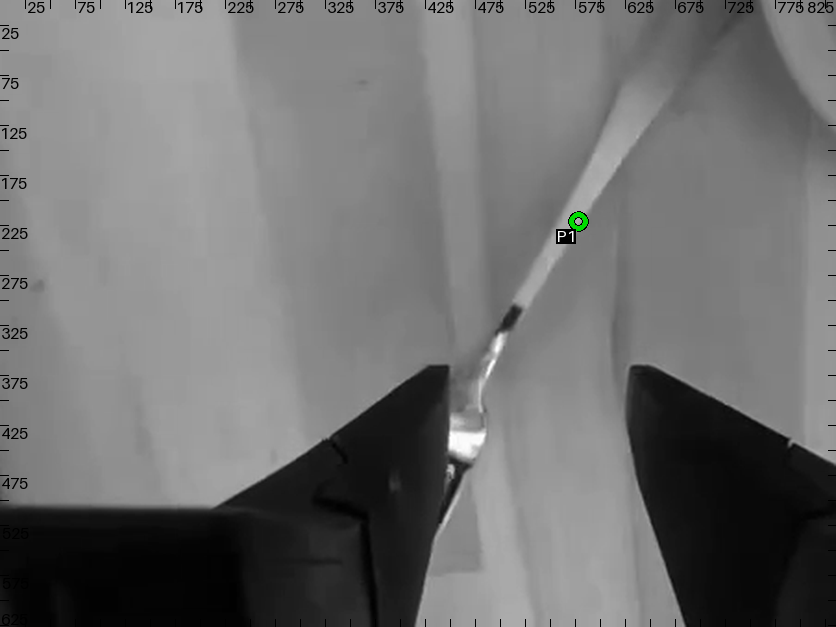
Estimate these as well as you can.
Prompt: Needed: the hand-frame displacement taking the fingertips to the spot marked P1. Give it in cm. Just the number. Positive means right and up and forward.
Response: 1.6, 2.1, 5.8

